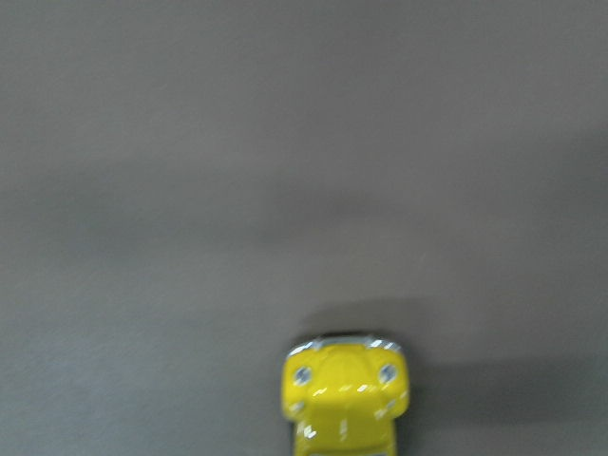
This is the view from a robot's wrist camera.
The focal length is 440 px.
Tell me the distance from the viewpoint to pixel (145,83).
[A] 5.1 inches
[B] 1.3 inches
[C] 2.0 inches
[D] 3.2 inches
A
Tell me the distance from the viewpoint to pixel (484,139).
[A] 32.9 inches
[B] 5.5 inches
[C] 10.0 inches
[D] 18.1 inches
B
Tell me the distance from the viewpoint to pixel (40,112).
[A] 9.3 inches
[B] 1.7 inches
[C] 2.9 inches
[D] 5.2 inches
D
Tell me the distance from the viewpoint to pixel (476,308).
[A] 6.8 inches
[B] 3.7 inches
A
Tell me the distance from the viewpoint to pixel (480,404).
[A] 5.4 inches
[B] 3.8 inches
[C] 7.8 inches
C
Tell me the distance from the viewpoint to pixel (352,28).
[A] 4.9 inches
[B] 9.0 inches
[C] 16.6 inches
A
